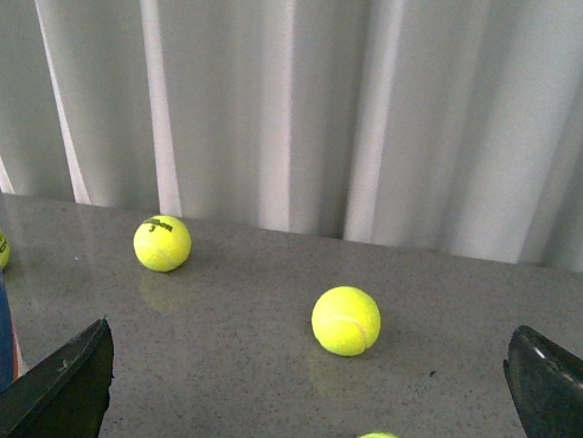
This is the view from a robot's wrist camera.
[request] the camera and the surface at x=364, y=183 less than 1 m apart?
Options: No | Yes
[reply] Yes
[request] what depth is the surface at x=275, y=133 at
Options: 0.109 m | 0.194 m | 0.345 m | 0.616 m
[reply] 0.616 m
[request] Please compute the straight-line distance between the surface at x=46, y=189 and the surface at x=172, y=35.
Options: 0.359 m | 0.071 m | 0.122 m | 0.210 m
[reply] 0.359 m
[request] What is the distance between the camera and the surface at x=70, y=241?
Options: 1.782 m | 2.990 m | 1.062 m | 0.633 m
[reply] 0.633 m
